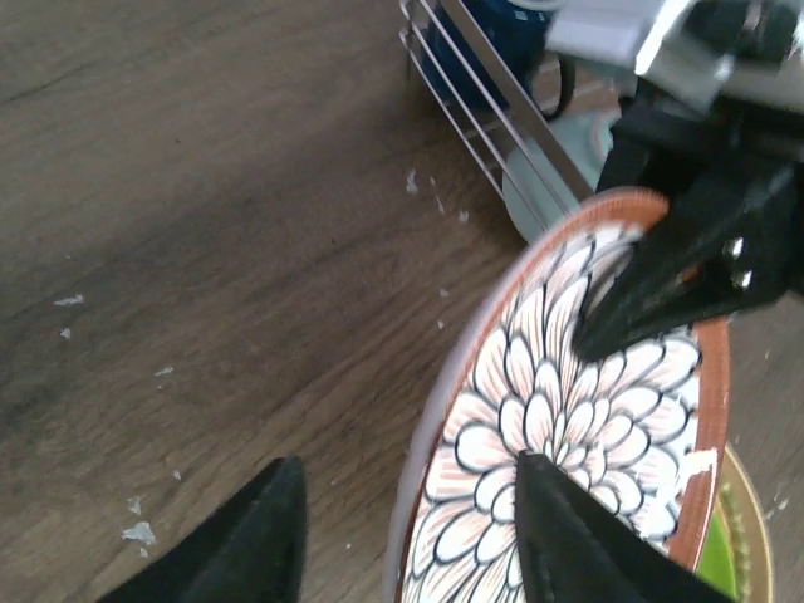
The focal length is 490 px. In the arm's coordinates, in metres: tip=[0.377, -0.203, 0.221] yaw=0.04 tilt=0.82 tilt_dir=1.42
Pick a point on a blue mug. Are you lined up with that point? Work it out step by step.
Blue mug: pixel (508, 35)
Where the gripper would land if lowered straight down: (401, 485)
Error right in the image ≈ 0.085 m
Error up in the image ≈ 0.262 m
Image right, in the arm's axes = (cos(yaw), sin(yaw)) = (cos(0.04), sin(0.04)) = (0.999, 0.040)
Image up, in the arm's axes = (-sin(yaw), cos(yaw)) = (-0.040, 0.999)
Move = error right * image right + error up * image up = 0.085 * (0.999, 0.040) + 0.262 * (-0.040, 0.999) = (0.074, 0.265) m
New position = tip + move = (0.377, -0.203) + (0.074, 0.265) = (0.451, 0.062) m
Distance to move = sqrt(0.074^2 + 0.265^2) = 0.275 m
Lined up (within 0.02 m)? 0.275 >= 0.02, so no
